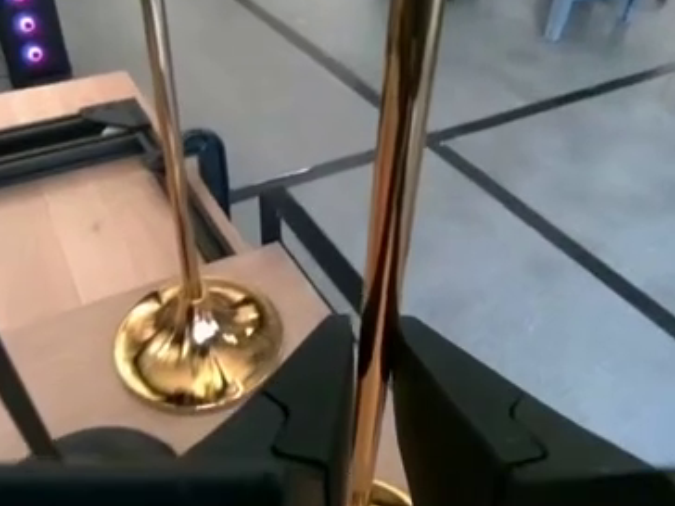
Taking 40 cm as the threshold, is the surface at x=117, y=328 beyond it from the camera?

no

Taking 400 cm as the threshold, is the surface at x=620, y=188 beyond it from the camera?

no

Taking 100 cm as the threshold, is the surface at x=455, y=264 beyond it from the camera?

yes

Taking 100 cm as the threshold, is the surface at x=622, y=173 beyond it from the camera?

yes

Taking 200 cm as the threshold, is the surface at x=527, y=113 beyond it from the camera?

yes

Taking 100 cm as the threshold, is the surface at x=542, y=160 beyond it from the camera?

yes

